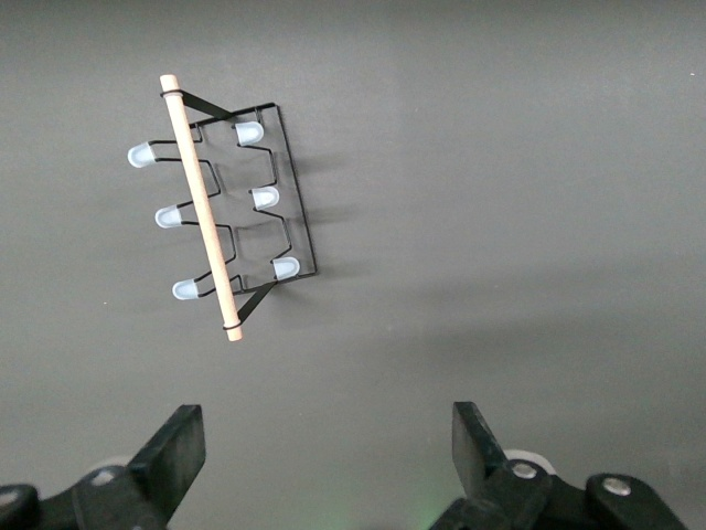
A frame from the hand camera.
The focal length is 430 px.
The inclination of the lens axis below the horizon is 80 degrees.
